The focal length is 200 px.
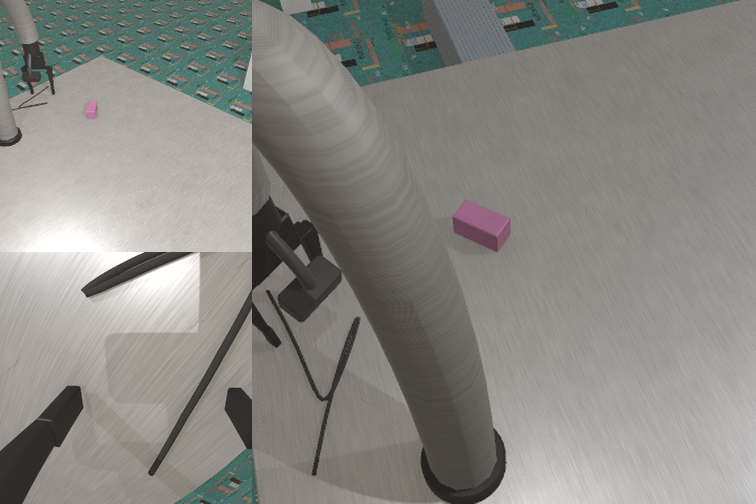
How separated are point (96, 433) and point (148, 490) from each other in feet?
0.222

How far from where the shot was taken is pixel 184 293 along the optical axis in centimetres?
9.2

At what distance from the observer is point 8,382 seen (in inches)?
5.18

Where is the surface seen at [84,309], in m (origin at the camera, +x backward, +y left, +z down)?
(-0.104, 0.023, -0.037)

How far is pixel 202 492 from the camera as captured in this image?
139.5cm

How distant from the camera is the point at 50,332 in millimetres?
112

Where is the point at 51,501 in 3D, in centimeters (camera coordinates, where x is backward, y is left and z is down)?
(-18.1, 8.4, 13.2)

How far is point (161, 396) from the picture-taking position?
11.5cm

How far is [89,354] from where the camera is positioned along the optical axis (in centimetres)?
11.3

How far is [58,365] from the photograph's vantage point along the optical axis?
0.119 meters

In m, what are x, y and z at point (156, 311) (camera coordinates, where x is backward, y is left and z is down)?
(-0.098, -0.015, -0.034)

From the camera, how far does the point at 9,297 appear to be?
109 millimetres

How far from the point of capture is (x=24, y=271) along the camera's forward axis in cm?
10.2
